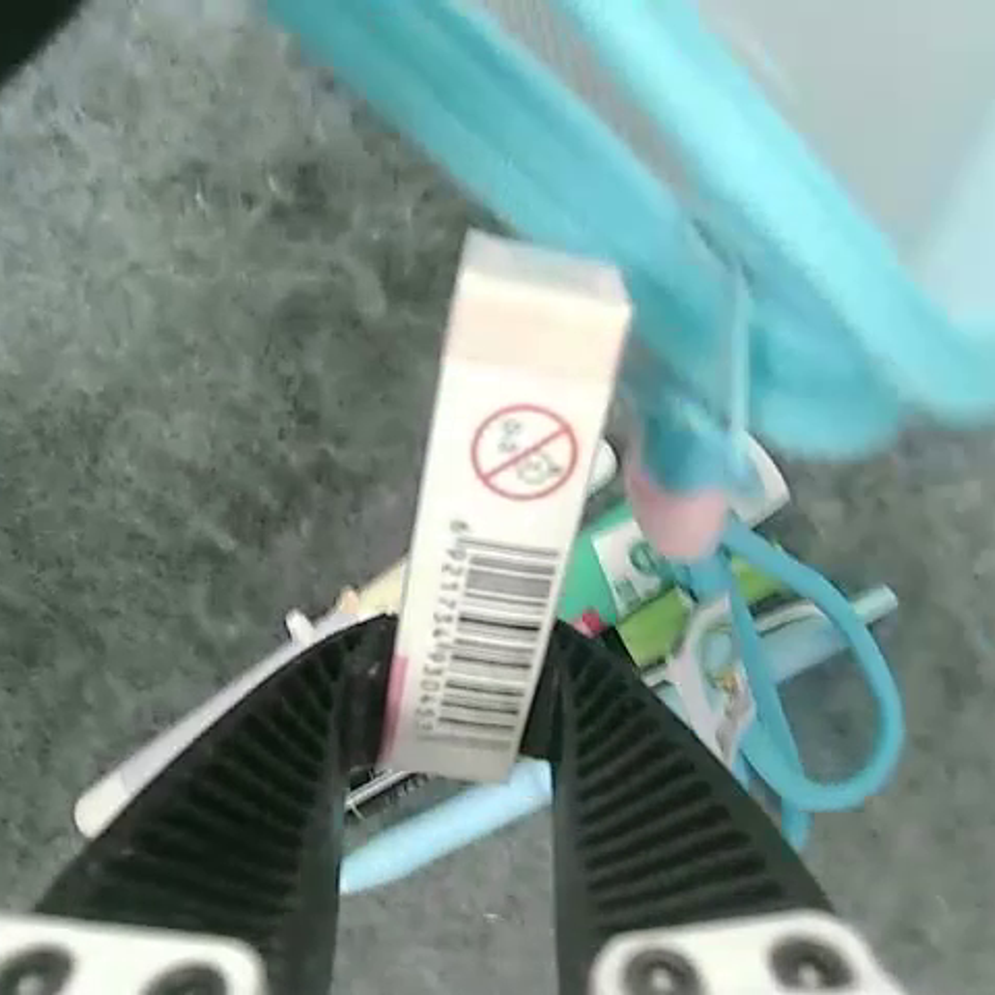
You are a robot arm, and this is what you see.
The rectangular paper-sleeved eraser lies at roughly 10 centimetres from the camera.
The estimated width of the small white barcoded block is 2 centimetres.
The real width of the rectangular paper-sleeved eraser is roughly 2 centimetres.
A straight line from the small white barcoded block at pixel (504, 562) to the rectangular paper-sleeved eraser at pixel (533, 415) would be 2 centimetres long.
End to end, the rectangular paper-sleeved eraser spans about 7 centimetres.
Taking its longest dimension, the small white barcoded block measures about 7 centimetres.
